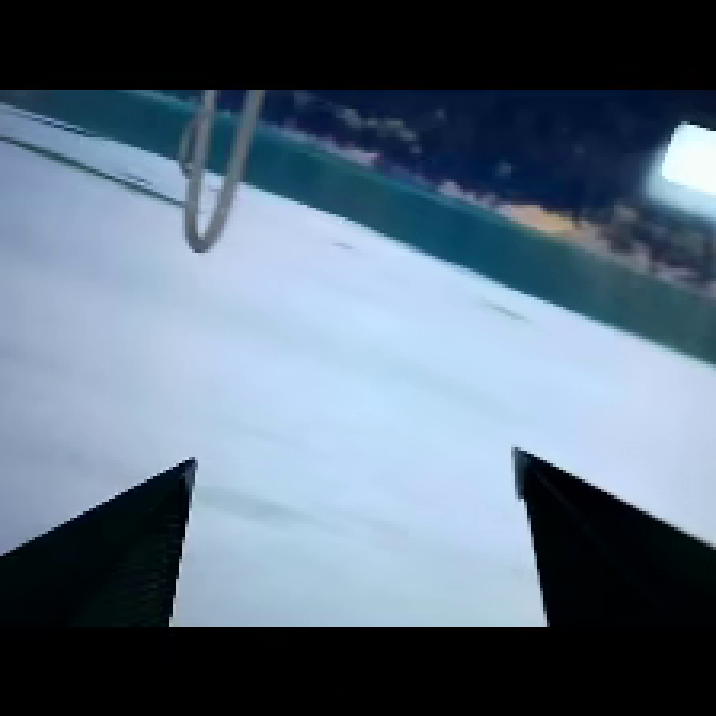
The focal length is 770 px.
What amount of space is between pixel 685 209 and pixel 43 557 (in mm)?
335

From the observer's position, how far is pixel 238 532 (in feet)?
1.214

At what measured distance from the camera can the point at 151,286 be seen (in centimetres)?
37.8

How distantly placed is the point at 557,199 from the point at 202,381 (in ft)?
0.615

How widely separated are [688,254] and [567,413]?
0.294 ft

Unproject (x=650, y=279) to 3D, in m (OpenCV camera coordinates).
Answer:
(0.143, -0.041, 0.347)

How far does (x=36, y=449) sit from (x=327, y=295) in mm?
165

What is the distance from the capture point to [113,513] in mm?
97

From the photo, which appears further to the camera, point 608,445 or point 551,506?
point 608,445

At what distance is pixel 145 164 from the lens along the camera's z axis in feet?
1.247

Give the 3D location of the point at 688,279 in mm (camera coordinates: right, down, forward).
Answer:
(159, -41, 345)

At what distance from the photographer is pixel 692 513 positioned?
0.340 metres

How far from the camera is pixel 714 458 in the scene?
34.1 cm

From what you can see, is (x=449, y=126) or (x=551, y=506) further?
(x=449, y=126)

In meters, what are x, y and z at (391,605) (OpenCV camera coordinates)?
(0.027, 0.110, 0.359)

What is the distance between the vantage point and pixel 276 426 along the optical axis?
36.8 cm

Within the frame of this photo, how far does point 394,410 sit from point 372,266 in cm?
6.9

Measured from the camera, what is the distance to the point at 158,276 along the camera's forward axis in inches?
14.87

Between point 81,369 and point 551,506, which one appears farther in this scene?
point 81,369

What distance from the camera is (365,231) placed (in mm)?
365

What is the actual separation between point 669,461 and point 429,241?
14.7 centimetres
